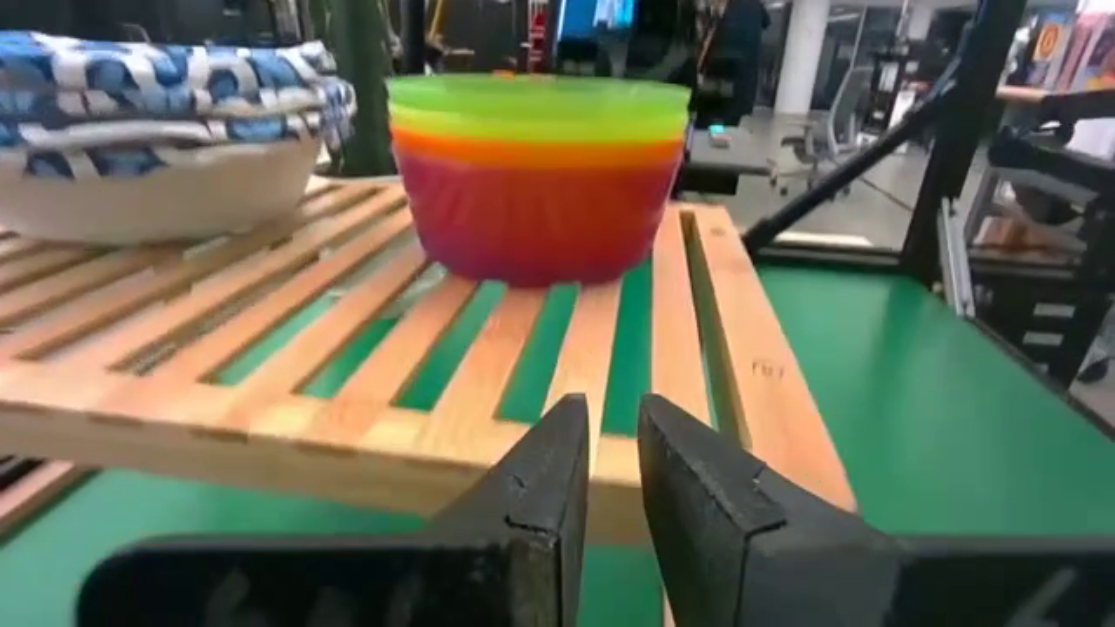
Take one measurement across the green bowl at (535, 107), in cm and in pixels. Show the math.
Actual size ≈ 10.7 cm
Opposite edges: (389, 108), (685, 108)
Apparent size = 685 − 389 = 296 px
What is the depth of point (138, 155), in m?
0.201
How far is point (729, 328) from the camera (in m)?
0.191
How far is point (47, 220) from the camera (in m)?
0.212
